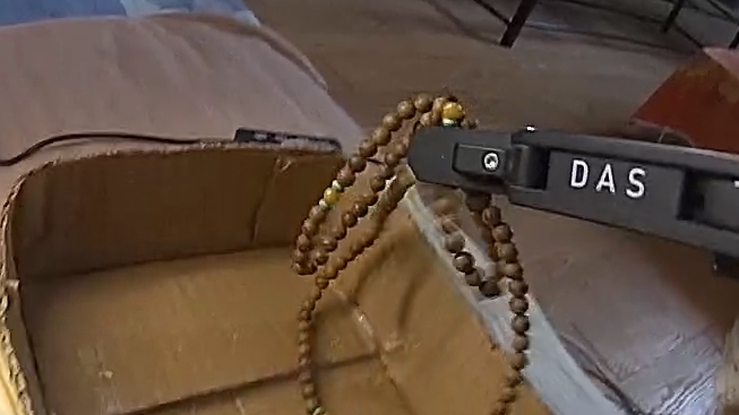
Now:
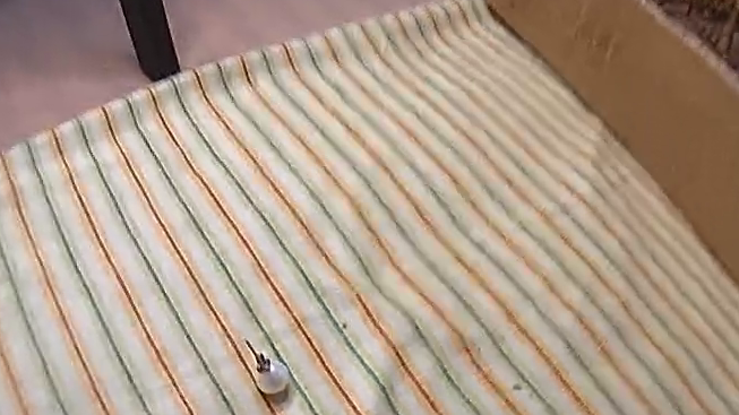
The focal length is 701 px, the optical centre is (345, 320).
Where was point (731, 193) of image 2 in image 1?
out of view
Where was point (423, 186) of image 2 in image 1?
out of view
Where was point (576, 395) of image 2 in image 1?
out of view
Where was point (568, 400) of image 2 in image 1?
out of view
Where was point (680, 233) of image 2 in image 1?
out of view
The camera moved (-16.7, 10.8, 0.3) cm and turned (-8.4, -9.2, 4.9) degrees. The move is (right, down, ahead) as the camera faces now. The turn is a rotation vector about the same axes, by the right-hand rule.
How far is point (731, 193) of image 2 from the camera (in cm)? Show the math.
Same point in image 1: out of view, so can't triangulate
Depth: about 21.1 cm
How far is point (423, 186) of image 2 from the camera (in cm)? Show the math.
Same point in image 1: out of view, so can't triangulate
Depth: about 22.6 cm
